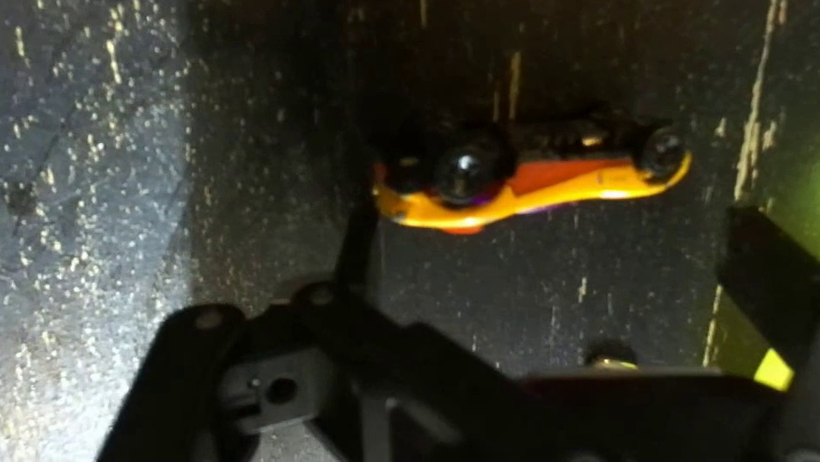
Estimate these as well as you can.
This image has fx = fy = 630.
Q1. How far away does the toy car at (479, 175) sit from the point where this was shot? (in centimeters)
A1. 12.9 cm

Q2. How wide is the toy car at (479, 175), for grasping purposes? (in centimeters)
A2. 2.1 cm

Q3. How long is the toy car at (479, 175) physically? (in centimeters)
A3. 6.9 cm

